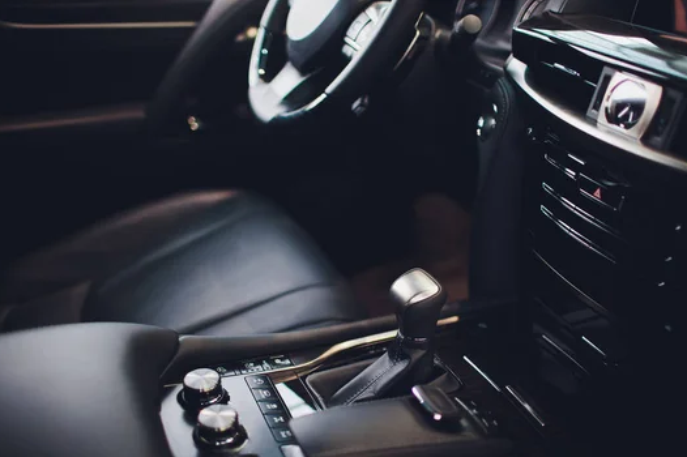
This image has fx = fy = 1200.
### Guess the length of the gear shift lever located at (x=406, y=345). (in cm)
close to 14 cm

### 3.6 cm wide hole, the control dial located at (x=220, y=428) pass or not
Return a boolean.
False

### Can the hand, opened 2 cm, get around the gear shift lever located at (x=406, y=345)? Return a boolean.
False

